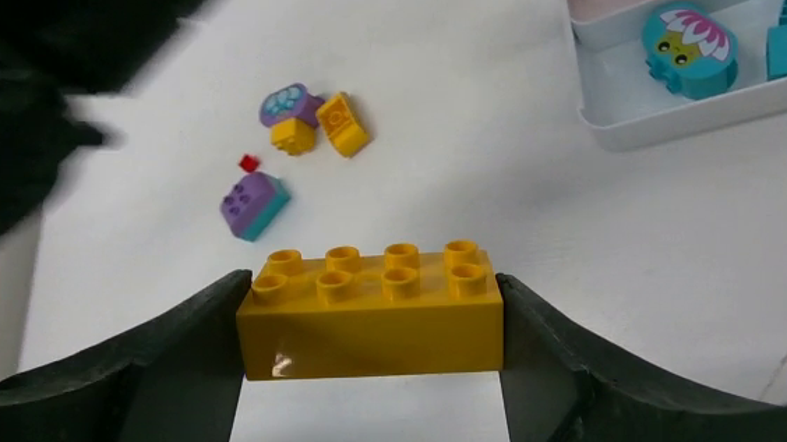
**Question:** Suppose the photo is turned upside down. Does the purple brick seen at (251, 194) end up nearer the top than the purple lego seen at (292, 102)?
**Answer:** yes

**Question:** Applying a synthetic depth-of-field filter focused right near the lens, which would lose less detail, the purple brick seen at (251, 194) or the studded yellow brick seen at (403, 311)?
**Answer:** the studded yellow brick

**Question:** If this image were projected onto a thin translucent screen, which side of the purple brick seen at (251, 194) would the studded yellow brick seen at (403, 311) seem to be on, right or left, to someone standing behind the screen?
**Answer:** left

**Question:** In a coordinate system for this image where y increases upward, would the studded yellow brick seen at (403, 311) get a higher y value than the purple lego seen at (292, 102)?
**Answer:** no

